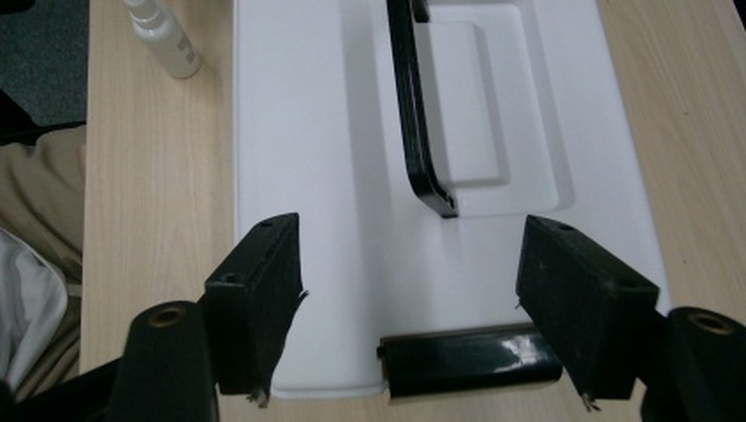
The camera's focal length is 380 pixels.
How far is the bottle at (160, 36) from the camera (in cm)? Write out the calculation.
Real size ≈ 2.7 cm
Opposite edges: (147, 45), (178, 24)
Size in the image = √((178 − 147)² + (45 − 24)²) = 37 px
Distance = focal length × real size ÷ size in the image = 380 × 2.7 ÷ 37 = 27.7 cm
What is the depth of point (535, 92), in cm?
18.1
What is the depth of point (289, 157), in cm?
16.1
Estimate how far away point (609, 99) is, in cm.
17.6
